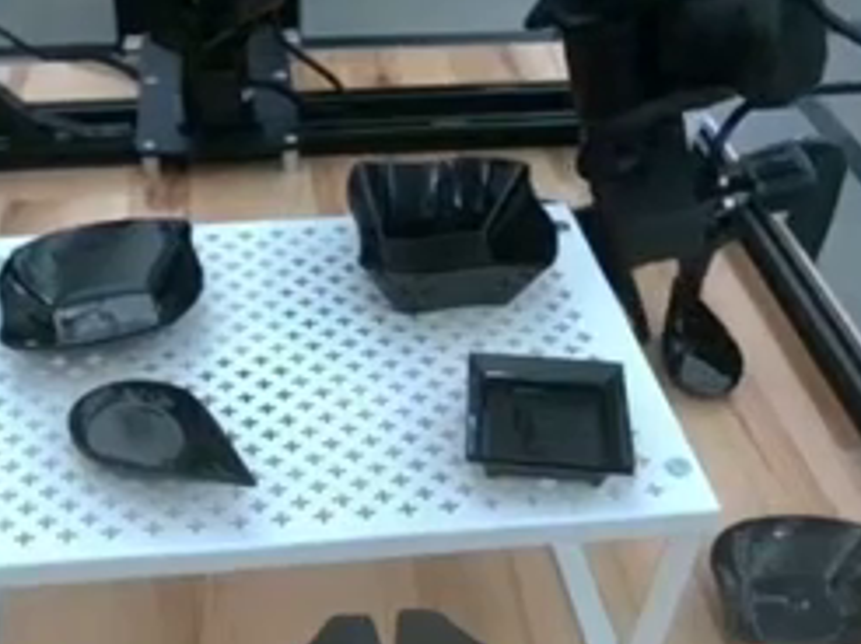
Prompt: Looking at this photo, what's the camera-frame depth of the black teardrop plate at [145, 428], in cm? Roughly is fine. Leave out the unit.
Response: 44

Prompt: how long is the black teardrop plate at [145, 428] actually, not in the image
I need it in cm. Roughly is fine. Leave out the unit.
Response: 6

